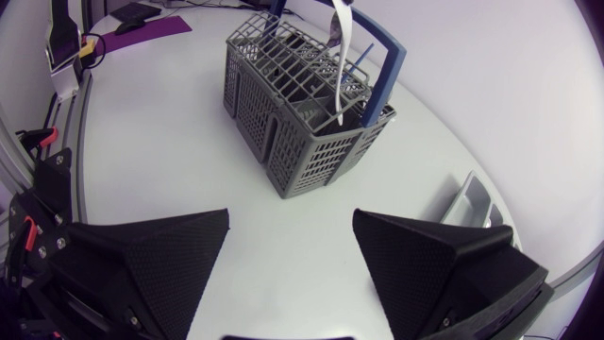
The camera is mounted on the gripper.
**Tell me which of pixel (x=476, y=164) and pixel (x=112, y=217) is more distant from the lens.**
Pixel (x=476, y=164).

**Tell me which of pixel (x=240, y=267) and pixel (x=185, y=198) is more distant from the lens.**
Pixel (x=185, y=198).

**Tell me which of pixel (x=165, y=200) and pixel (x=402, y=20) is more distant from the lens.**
Pixel (x=402, y=20).

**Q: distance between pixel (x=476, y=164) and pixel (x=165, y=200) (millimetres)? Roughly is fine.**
Approximately 783 millimetres.

